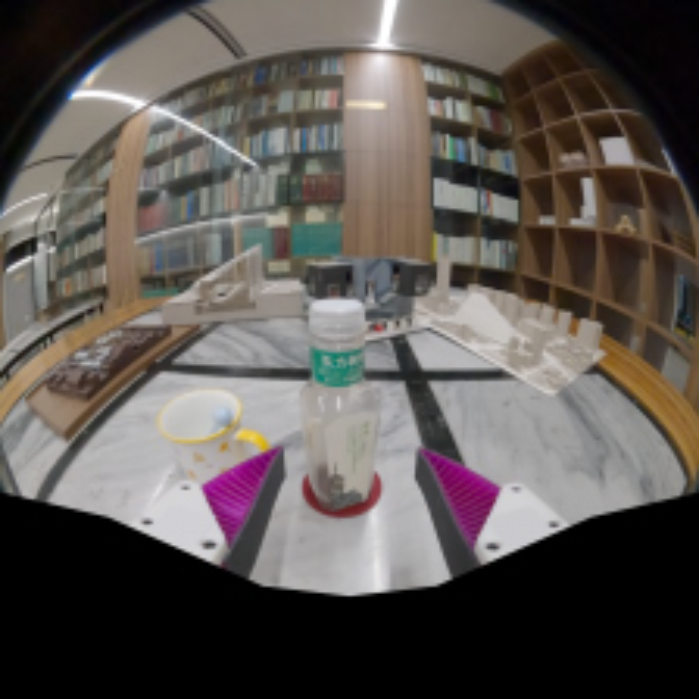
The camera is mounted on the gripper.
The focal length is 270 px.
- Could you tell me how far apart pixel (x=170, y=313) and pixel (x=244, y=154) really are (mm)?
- The distance is about 1944 millimeters.
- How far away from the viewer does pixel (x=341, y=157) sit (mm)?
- Its depth is about 1966 millimeters.
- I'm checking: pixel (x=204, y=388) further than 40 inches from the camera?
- no
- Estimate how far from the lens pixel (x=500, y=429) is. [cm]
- Approximately 36.7 centimeters.
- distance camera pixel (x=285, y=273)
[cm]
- Approximately 228.9 centimeters.
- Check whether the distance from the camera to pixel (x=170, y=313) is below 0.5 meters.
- no
